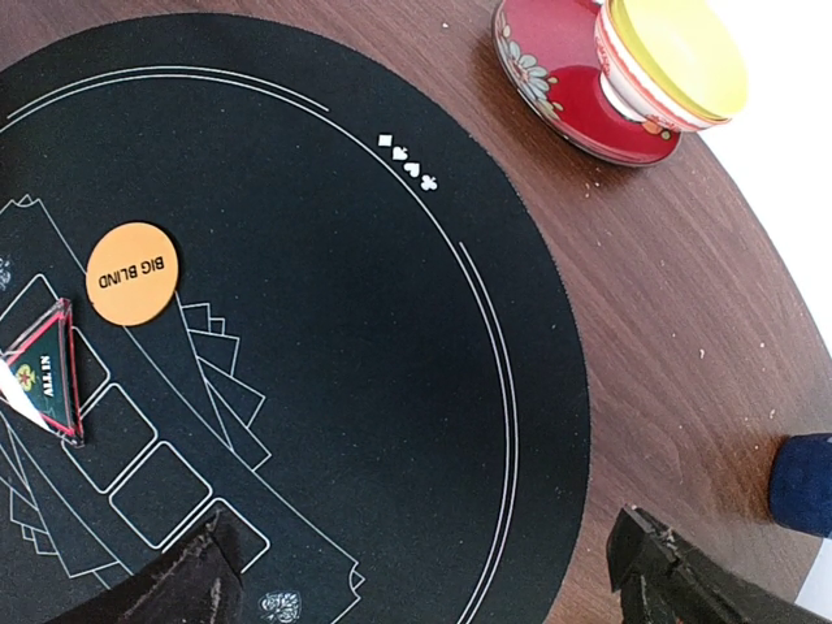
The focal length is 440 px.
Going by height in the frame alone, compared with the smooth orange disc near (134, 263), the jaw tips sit lower.
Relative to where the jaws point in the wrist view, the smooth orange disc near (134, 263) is 4 centimeters up.
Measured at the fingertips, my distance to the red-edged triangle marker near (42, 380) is 19 centimeters.
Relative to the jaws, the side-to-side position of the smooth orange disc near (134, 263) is 14 centimeters left.
